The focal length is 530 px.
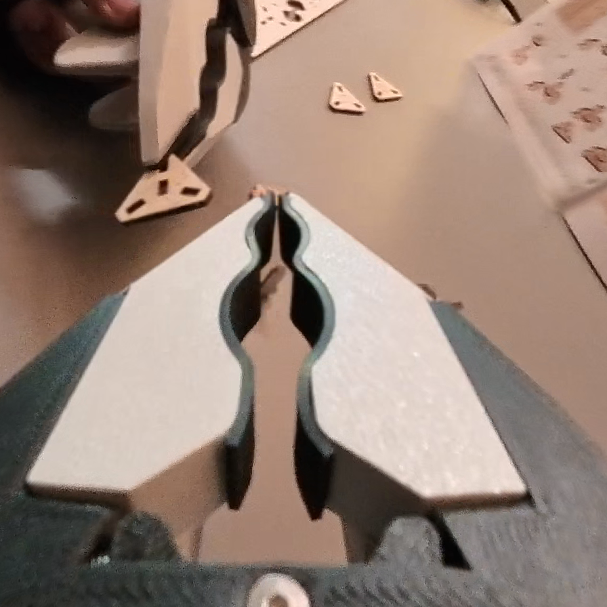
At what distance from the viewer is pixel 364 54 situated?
1.321ft

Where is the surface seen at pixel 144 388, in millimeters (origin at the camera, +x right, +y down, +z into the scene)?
(-23, 12, 78)

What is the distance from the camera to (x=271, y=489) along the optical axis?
218 millimetres

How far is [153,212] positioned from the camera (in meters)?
0.15

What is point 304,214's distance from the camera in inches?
4.66

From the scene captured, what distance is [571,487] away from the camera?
0.07m

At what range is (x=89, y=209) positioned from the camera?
23.4cm

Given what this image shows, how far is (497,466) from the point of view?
0.07 meters

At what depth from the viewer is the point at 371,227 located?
313 millimetres

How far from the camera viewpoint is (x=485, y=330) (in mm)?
316

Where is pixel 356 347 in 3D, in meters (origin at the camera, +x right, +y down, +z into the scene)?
(0.008, 0.006, 0.087)

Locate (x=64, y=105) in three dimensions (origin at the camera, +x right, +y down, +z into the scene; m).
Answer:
(-0.122, -0.102, 0.252)
